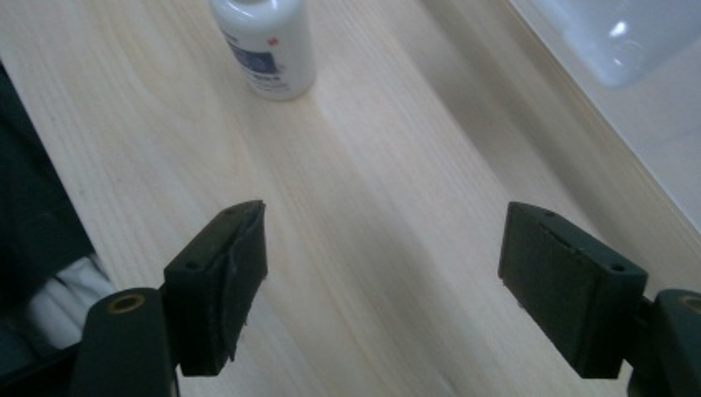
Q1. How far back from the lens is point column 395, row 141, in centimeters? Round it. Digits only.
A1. 15

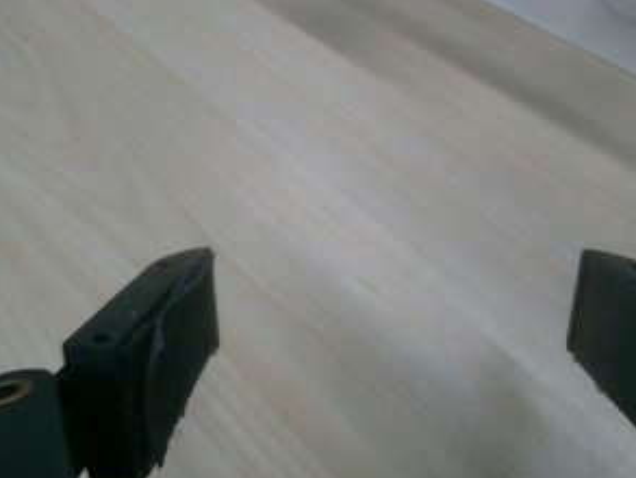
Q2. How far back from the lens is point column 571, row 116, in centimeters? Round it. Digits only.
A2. 15

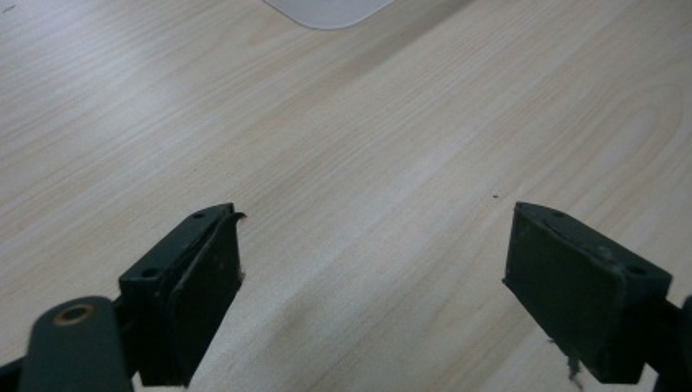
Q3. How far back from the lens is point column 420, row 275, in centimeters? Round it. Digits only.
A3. 13

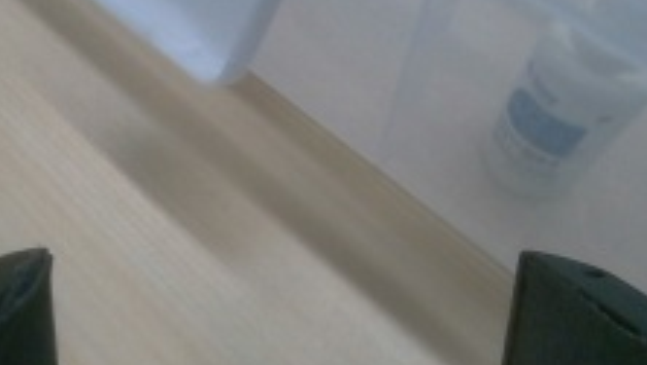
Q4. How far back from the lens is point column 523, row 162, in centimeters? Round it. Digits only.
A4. 20

